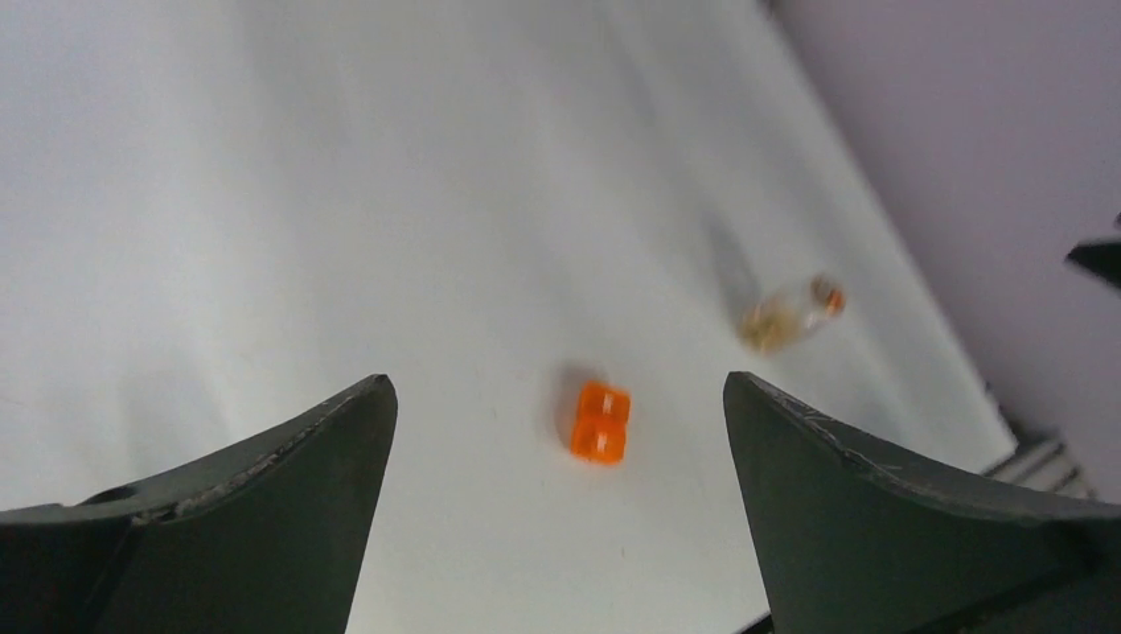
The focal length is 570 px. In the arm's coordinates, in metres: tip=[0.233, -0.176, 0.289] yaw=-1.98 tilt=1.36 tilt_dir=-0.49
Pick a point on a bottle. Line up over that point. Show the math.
Bottle: at (804, 307)
Spot straight below the gripper: (412, 520)
Error right in the picture: about 0.297 m
Error up in the picture: about 0.179 m
Picture right, in the arm's axes = (cos(yaw), sin(yaw)) = (cos(-1.98), sin(-1.98)) = (-0.398, -0.917)
Picture up, in the arm's axes = (-sin(yaw), cos(yaw)) = (0.917, -0.398)
Move = error right * picture right + error up * picture up = 0.297 * (-0.398, -0.917) + 0.179 * (0.917, -0.398) = (0.046, -0.344) m
Goal = tip + move = (0.233, -0.176) + (0.046, -0.344) = (0.279, -0.520) m
Distance to move = sqrt(0.046^2 + (-0.344)^2) = 0.347 m
Lined up already (within 0.02 m)? 0.347 >= 0.02, so no
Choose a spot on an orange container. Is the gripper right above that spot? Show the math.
Orange container: at (596, 445)
Spot straight below the gripper: (412, 520)
Error right in the picture: about 0.126 m
Error up in the picture: about 0.058 m
Picture right, in the arm's axes = (cos(yaw), sin(yaw)) = (cos(-1.98), sin(-1.98)) = (-0.398, -0.917)
Picture up, in the arm's axes = (-sin(yaw), cos(yaw)) = (0.917, -0.398)
Move = error right * picture right + error up * picture up = 0.126 * (-0.398, -0.917) + 0.058 * (0.917, -0.398) = (0.003, -0.139) m
Goal = tip + move = (0.233, -0.176) + (0.003, -0.139) = (0.236, -0.315) m
Distance to move = sqrt(0.003^2 + (-0.139)^2) = 0.139 m
Lined up (within 0.02 m)? 0.139 >= 0.02, so no
